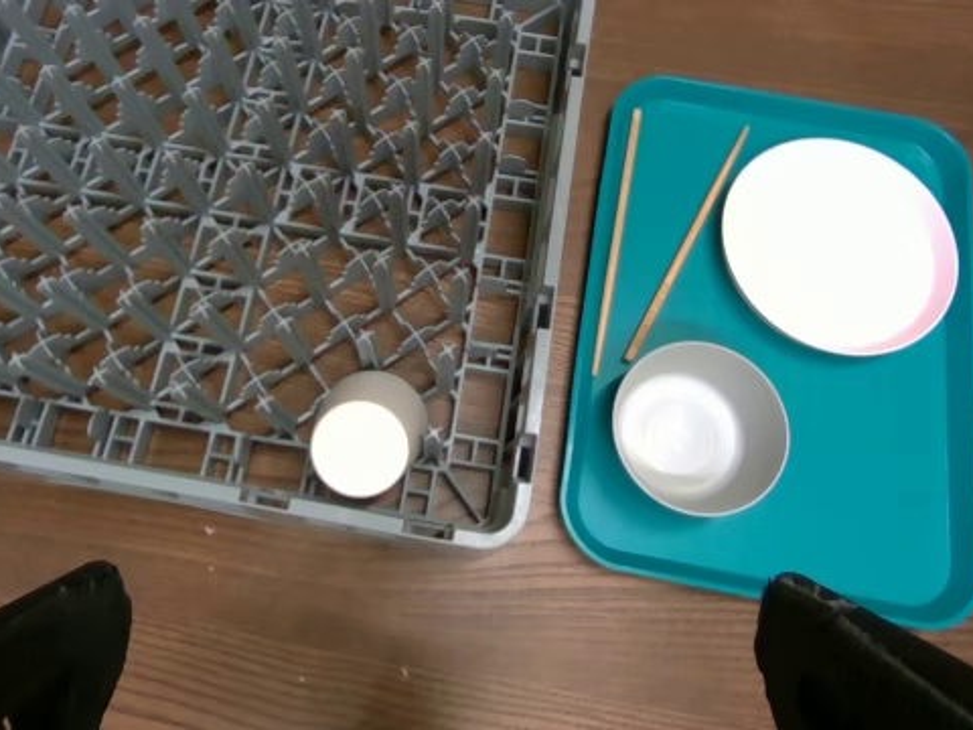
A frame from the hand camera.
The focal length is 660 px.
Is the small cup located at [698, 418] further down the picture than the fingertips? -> No.
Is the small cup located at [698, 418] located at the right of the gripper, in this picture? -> yes
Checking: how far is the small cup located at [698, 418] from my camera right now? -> 19.2 inches.
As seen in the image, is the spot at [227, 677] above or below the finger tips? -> Below.
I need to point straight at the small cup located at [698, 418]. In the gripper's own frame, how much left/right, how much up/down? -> Right: 7.3 inches, down: 6.9 inches.
